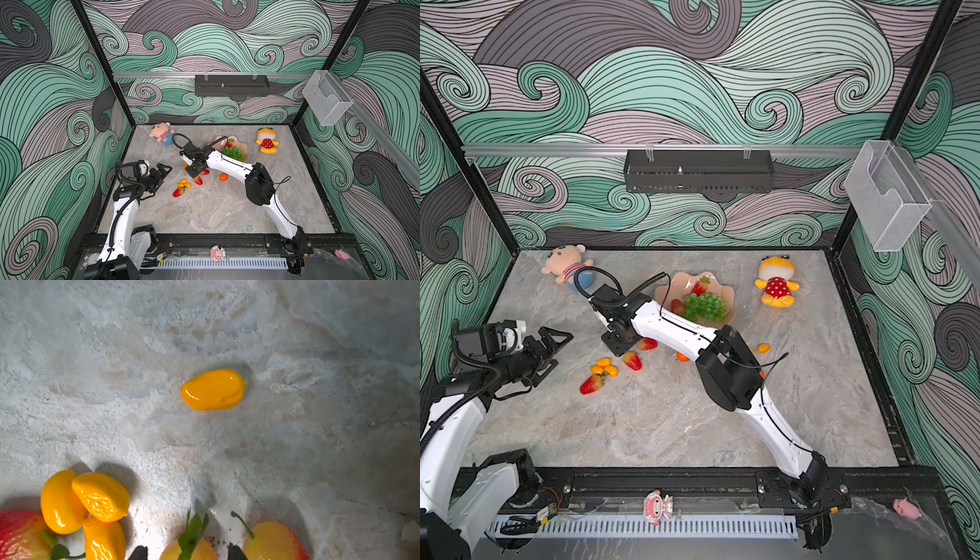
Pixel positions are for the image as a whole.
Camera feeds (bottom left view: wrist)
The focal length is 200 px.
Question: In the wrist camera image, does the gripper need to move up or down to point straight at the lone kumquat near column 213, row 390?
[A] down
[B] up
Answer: [B]

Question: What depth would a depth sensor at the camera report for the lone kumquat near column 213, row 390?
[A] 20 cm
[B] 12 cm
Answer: [B]

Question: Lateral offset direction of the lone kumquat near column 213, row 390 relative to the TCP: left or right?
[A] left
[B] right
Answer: [B]

